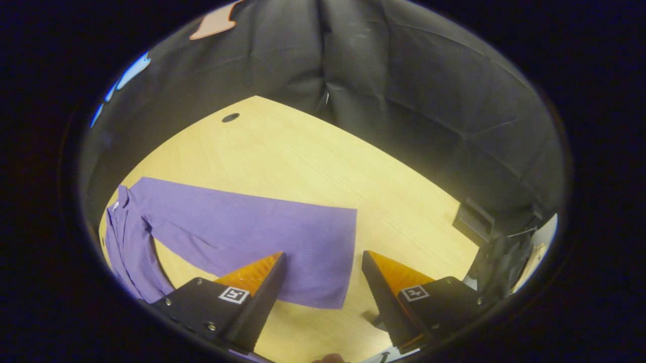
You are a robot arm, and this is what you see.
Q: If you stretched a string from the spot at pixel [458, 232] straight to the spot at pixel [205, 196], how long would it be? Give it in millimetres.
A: 333 mm
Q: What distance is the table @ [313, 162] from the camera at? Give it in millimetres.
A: 216 mm
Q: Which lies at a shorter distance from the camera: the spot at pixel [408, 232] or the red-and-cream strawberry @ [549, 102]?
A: not in this picture
